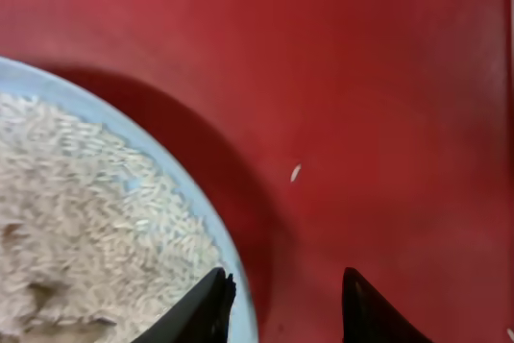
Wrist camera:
The pale blue round plate @ (8, 76) relative to the end effector axis, up/down, as seen from the wrist camera?
Options: down: 6cm | up: 6cm
=> up: 6cm
Which way should the end effector shift to line up with the pale blue round plate @ (8, 76), left or right?
Options: right | left
=> left
How much approach distance remains between the fingertips and the pale blue round plate @ (8, 76)? No need to be exact.
=> 3cm
